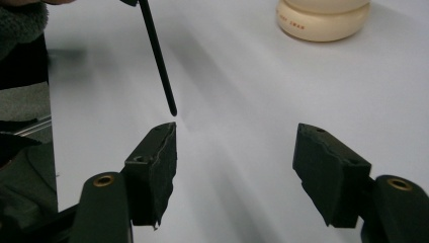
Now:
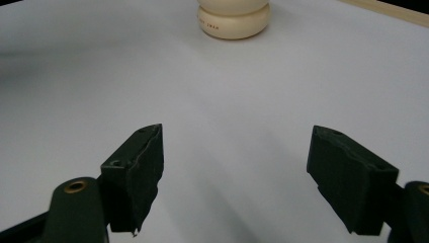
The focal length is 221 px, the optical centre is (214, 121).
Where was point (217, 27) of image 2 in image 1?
[299, 26]
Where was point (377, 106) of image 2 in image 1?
out of view
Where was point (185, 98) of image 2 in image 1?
[260, 109]
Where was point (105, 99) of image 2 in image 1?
hidden
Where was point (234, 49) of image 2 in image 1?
[316, 53]
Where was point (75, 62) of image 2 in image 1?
[138, 52]
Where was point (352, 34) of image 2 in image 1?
out of view
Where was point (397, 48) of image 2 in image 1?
out of view
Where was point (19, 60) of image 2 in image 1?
[85, 45]
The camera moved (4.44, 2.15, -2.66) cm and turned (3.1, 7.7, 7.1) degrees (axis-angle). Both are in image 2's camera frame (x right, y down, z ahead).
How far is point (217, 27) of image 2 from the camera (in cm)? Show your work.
Same point in image 1: (299, 26)
Lens distortion: small
Corrected for the turn = (299, 26) rotated by (-3.1, -7.7, -7.1) degrees = (254, 36)
Parallax in x = 254 - 217 = 37 px
Pixels from centre = 254 - 214 = 40 px
Depth = (focal length × move right - pixels from centre × move ahead) / parallax = (221 × 4.44 - 40 × (-2.66)) / 37 = (981.24 - (-106.4)) / 37 = 1087.64 / 37 = 29.4 cm
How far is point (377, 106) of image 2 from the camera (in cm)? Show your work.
Same point in image 1: out of view, so can't triangulate
Depth by eye ≈ 21.0 cm
